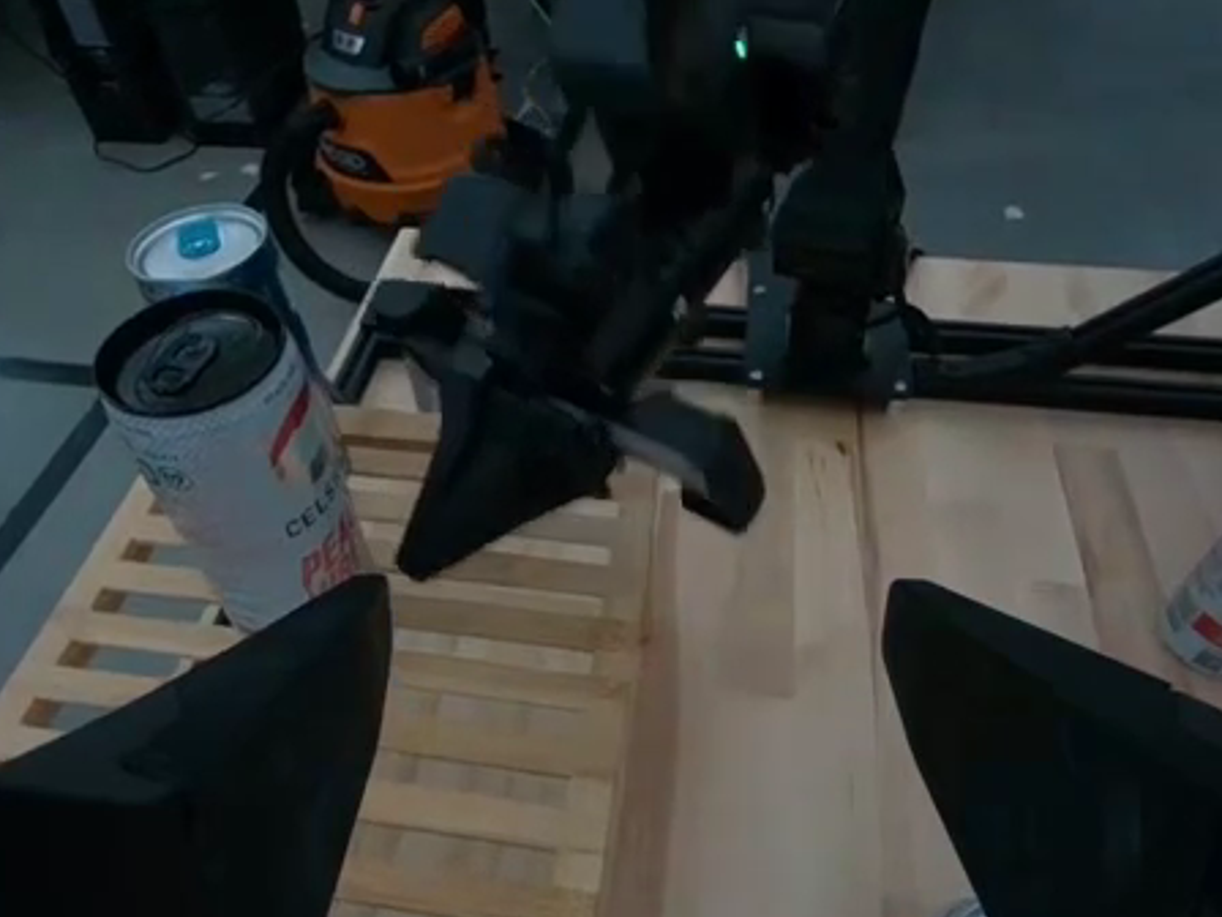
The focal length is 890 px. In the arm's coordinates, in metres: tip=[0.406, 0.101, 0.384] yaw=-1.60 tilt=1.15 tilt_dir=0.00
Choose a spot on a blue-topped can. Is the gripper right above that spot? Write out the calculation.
Blue-topped can: pixel (205, 249)
Where the gripper would land: below the image
Gap right in the image: about -0.152 m
Gap up in the image: about 0.225 m
Image right, in the arm's axes = (cos(yaw), sin(yaw)) = (cos(-1.60), sin(-1.60)) = (-0.029, -1.000)
Image up, in the arm's axes = (-sin(yaw), cos(yaw)) = (1.000, -0.029)
Move = gap right * image right + gap up * image up = -0.152 * (-0.029, -1.000) + 0.225 * (1.000, -0.029) = (0.229, 0.145) m
New position = tip + move = (0.406, 0.101) + (0.229, 0.145) = (0.635, 0.246) m
Length of the move = sqrt(0.229^2 + 0.145^2) = 0.271 m
Lined up (within 0.02 m)? 0.271 >= 0.02, so no
